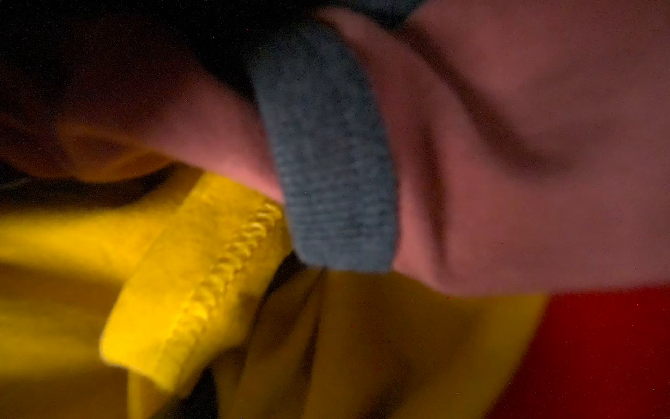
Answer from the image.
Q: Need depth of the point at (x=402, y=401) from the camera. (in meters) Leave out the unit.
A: 0.071
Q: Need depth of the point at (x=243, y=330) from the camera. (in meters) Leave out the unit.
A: 0.069
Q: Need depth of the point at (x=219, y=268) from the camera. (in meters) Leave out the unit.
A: 0.066
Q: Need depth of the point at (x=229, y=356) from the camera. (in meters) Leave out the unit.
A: 0.072
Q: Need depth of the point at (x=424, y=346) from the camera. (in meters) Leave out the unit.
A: 0.076
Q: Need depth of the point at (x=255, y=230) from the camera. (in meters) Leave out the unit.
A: 0.071
